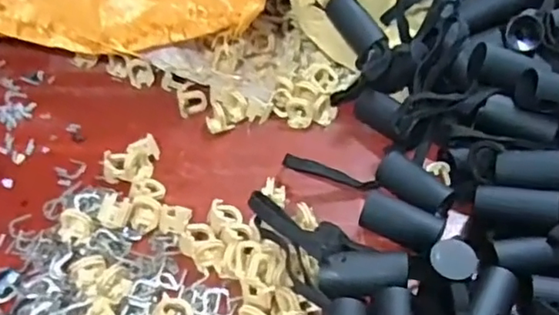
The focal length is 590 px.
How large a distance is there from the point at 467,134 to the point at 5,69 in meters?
0.424

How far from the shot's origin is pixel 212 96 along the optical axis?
0.545 meters

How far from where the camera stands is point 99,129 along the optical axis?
0.533m

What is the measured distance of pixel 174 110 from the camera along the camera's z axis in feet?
1.784

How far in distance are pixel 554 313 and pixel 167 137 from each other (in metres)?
0.340

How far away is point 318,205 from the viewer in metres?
0.471

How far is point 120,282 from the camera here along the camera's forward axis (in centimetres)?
40.8

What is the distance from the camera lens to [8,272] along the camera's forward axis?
432mm

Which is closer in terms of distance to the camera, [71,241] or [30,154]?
[71,241]

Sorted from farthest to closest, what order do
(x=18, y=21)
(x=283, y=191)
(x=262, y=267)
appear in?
(x=18, y=21) → (x=283, y=191) → (x=262, y=267)

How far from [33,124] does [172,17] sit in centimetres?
15.4

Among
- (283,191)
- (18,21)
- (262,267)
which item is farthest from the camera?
(18,21)

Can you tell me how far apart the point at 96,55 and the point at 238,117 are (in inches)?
6.20

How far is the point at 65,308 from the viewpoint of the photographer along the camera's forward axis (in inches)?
15.83

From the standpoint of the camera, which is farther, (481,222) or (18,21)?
(18,21)

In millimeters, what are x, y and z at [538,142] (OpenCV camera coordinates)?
(206, -13, 454)

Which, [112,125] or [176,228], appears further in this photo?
[112,125]

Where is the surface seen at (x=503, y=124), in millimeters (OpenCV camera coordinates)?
(179, -27, 459)

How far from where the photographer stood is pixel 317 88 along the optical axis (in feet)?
1.743

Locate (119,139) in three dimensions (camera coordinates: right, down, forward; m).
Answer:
(-0.135, -0.015, 0.525)

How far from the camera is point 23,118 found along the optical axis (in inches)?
21.34

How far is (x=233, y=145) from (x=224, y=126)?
0.018 meters

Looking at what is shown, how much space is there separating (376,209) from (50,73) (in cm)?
34.1
